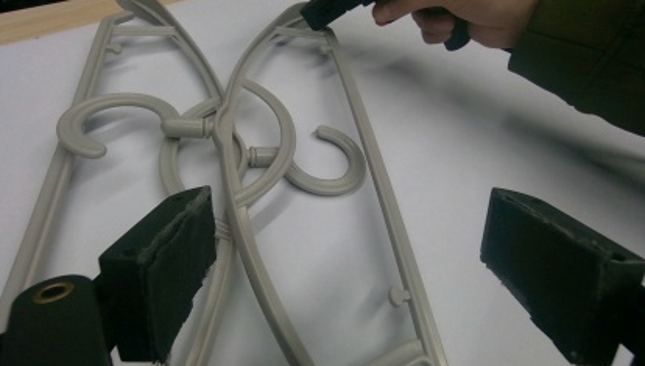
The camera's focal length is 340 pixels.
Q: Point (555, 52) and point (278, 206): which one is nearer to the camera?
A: point (278, 206)
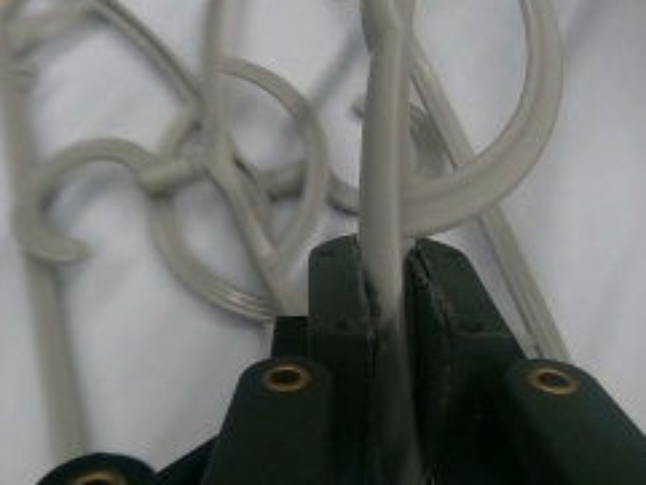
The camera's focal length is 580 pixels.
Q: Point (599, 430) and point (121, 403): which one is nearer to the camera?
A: point (599, 430)
